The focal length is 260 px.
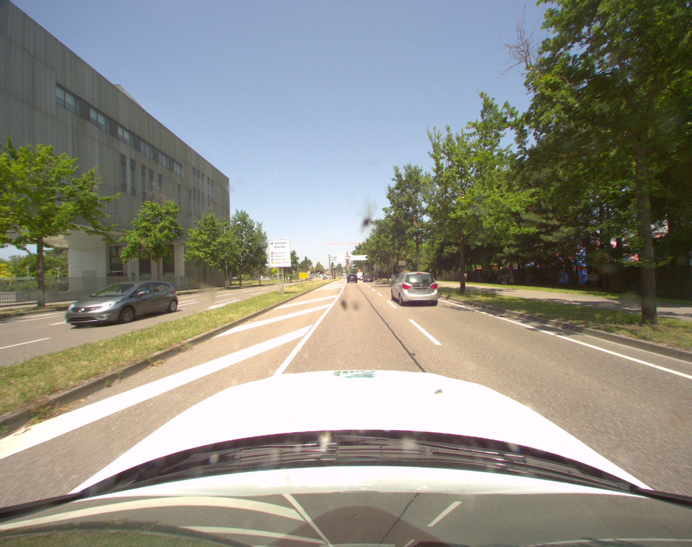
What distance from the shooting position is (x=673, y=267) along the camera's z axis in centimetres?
1532

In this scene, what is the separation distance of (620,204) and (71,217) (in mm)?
32892

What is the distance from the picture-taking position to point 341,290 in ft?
76.2

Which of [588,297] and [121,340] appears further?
[588,297]

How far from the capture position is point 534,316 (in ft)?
25.8

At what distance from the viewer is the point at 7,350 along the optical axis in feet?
19.2

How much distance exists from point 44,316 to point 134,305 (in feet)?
25.5

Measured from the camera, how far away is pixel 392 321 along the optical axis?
26.3 ft

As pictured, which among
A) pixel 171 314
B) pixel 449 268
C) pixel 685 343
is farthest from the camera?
pixel 449 268

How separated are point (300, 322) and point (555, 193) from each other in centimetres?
938

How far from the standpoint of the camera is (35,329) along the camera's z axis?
28.8 feet

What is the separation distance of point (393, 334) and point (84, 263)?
179ft

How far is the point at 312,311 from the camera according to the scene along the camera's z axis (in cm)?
1030

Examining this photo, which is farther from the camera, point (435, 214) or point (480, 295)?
point (435, 214)

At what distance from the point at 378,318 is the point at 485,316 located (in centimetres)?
353

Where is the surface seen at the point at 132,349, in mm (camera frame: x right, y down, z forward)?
(-3991, 1398, 4721)

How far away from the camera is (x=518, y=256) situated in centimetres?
2636

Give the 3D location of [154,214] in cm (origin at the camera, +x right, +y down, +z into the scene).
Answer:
(-1933, -561, 2550)

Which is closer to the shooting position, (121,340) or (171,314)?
(121,340)

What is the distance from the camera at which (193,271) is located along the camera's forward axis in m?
43.1

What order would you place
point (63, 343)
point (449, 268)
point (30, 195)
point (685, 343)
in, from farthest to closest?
1. point (449, 268)
2. point (30, 195)
3. point (63, 343)
4. point (685, 343)

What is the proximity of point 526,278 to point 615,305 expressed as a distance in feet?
73.7

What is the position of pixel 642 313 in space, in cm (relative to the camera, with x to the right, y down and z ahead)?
(833, 118, 739)
